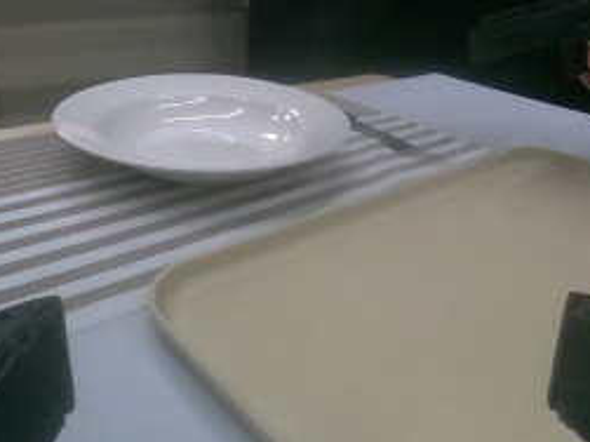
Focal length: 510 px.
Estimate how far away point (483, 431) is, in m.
0.191
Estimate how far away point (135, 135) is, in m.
0.397
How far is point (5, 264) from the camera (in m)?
0.264
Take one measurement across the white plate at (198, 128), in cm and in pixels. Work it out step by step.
True size ≈ 20.2 cm
Edges: (55, 129), (349, 129)
Apparent size = 349 - 55 = 294 px
